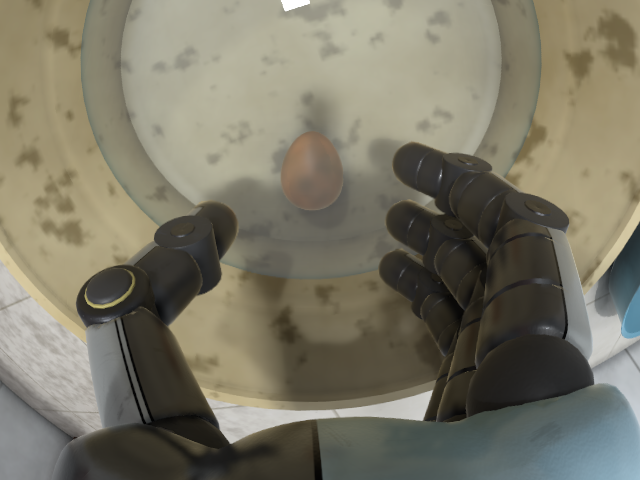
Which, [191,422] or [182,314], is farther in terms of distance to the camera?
[182,314]

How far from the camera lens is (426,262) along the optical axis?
0.144 m

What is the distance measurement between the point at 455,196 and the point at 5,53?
22.6 centimetres

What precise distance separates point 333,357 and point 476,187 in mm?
143

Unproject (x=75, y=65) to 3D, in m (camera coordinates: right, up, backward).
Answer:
(-0.151, 0.108, -0.140)

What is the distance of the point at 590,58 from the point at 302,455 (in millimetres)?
224

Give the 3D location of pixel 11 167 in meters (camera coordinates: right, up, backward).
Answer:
(-0.165, 0.039, -0.115)

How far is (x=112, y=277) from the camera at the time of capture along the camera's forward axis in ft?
0.301

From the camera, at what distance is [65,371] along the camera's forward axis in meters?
0.419

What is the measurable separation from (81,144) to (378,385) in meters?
0.240

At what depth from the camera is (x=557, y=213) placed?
0.273 feet

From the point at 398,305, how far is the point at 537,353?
180 millimetres

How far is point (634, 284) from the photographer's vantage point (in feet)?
0.907

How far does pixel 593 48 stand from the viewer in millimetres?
116

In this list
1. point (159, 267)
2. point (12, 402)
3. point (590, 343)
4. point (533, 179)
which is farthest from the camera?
point (12, 402)

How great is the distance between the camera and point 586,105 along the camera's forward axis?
13.7cm

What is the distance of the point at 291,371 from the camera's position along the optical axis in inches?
7.59

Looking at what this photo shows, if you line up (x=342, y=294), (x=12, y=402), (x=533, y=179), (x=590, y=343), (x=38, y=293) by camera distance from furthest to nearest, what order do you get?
(x=12, y=402) → (x=342, y=294) → (x=533, y=179) → (x=38, y=293) → (x=590, y=343)

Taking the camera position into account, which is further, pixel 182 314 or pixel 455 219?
pixel 182 314

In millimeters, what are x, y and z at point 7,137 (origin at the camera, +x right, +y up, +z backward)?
(-165, 54, -109)

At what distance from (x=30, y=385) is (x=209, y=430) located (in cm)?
79.0

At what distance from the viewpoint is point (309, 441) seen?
3.2cm

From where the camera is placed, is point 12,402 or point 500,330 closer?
point 500,330
